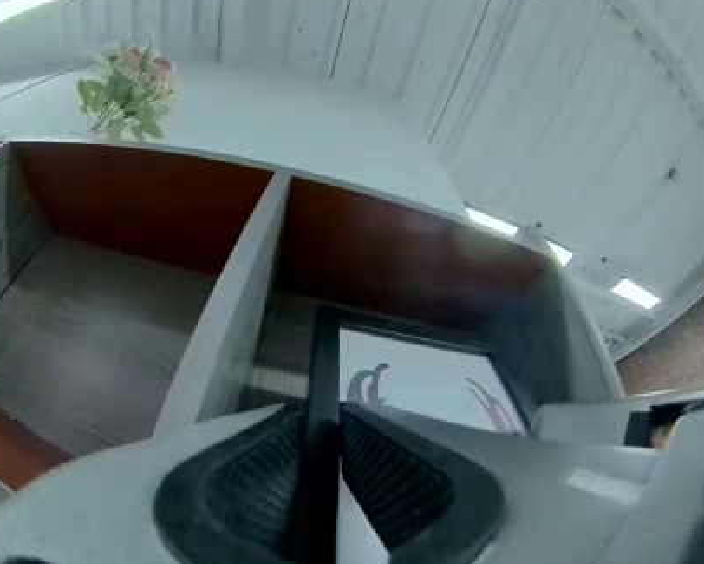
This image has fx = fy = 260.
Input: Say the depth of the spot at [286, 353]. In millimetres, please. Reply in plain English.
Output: The spot at [286, 353] sits 223 millimetres from the camera.
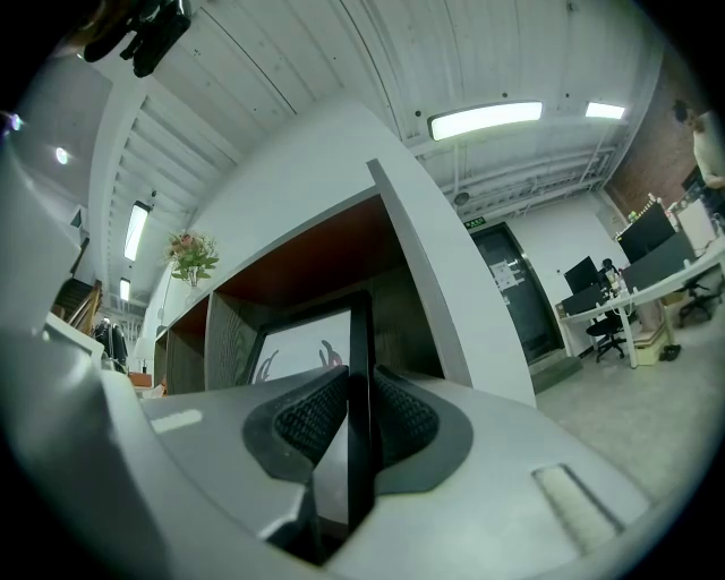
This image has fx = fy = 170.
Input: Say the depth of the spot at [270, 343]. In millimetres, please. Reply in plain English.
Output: The spot at [270, 343] sits 172 millimetres from the camera.
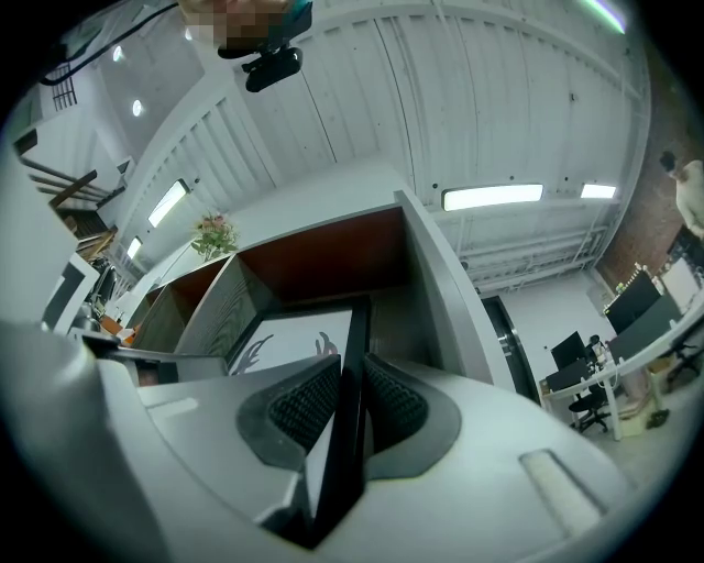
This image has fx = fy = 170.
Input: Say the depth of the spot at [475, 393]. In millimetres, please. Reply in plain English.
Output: The spot at [475, 393] sits 50 millimetres from the camera.
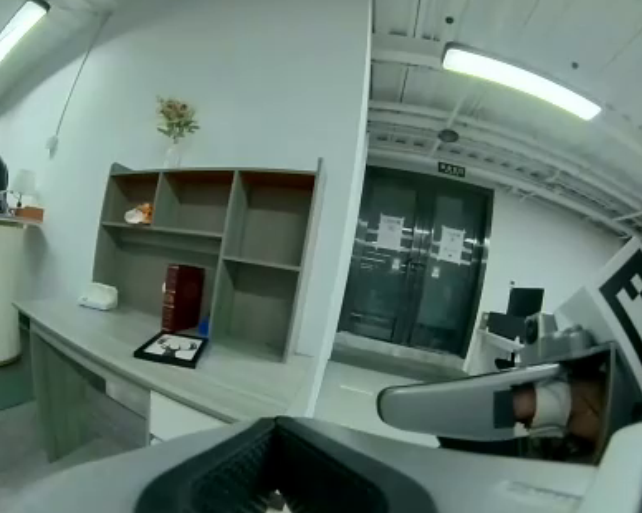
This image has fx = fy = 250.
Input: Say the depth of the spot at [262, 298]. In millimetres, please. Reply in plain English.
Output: The spot at [262, 298] sits 814 millimetres from the camera.
